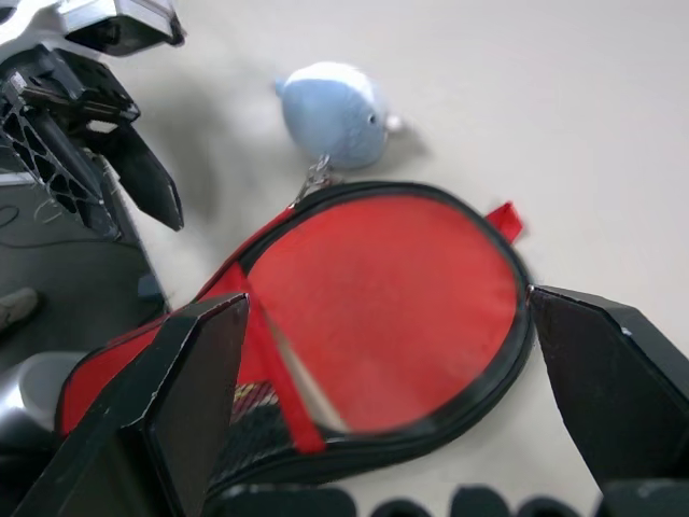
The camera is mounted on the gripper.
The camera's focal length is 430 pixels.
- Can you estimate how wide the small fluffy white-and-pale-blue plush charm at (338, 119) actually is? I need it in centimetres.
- Something like 6.7 cm.
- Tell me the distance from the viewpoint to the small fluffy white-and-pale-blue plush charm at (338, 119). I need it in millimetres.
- That's 274 mm.
